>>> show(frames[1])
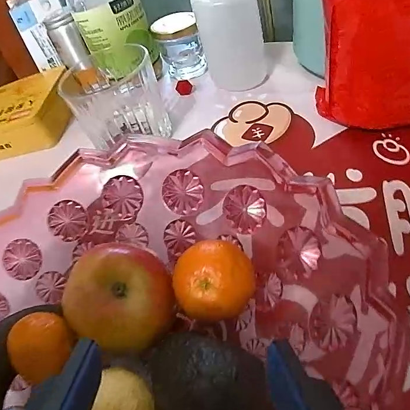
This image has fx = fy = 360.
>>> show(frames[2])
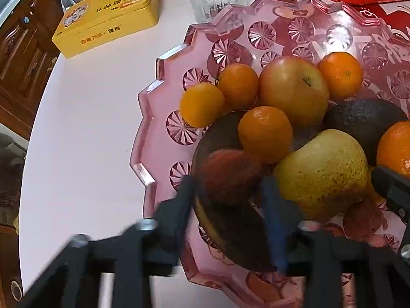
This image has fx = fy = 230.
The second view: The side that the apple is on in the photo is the right.
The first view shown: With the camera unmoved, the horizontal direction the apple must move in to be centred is right.
